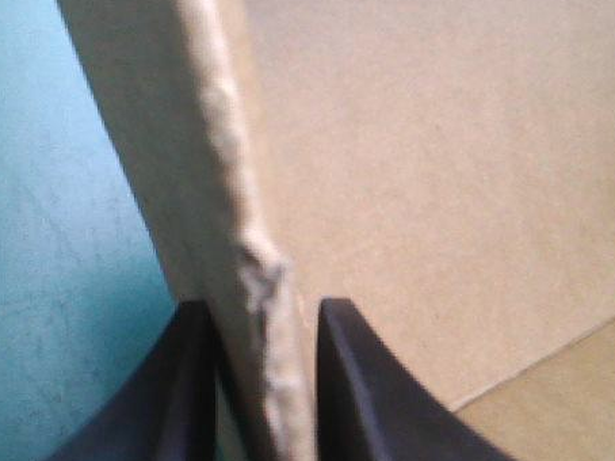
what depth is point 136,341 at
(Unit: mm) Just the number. 293
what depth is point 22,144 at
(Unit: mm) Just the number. 298
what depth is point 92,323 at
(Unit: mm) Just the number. 288
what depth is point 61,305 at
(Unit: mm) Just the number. 285
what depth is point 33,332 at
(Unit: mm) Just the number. 278
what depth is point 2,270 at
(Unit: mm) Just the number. 281
